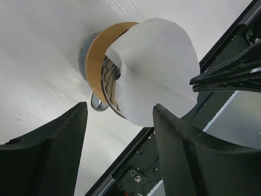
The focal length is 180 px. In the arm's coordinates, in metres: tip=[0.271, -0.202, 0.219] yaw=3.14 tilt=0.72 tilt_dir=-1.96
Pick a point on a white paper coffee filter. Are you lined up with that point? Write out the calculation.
White paper coffee filter: pixel (157, 72)
Spot straight below the gripper: (107, 94)
Error right in the picture: about 0.058 m
Error up in the picture: about 0.020 m
Picture right, in the arm's axes = (cos(yaw), sin(yaw)) = (cos(3.14), sin(3.14)) = (-1.000, 0.002)
Picture up, in the arm's axes = (-sin(yaw), cos(yaw)) = (-0.002, -1.000)
Move = error right * picture right + error up * picture up = 0.058 * (-1.000, 0.002) + 0.020 * (-0.002, -1.000) = (-0.058, -0.020) m
Target = tip + move = (0.271, -0.202) + (-0.058, -0.020) = (0.213, -0.222) m
Distance to move = sqrt((-0.058)^2 + (-0.020)^2) = 0.061 m
Lined up (within 0.02 m)? 0.061 >= 0.02, so no
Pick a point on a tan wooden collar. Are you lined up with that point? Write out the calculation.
Tan wooden collar: pixel (94, 58)
Spot straight below the gripper: (107, 94)
Error right in the picture: about -0.002 m
Error up in the picture: about 0.034 m
Picture right, in the arm's axes = (cos(yaw), sin(yaw)) = (cos(3.14), sin(3.14)) = (-1.000, 0.002)
Picture up, in the arm's axes = (-sin(yaw), cos(yaw)) = (-0.002, -1.000)
Move = error right * picture right + error up * picture up = -0.002 * (-1.000, 0.002) + 0.034 * (-0.002, -1.000) = (0.002, -0.034) m
Target = tip + move = (0.271, -0.202) + (0.002, -0.034) = (0.273, -0.236) m
Distance to move = sqrt(0.002^2 + (-0.034)^2) = 0.034 m
Lined up (within 0.02 m)? 0.034 >= 0.02, so no
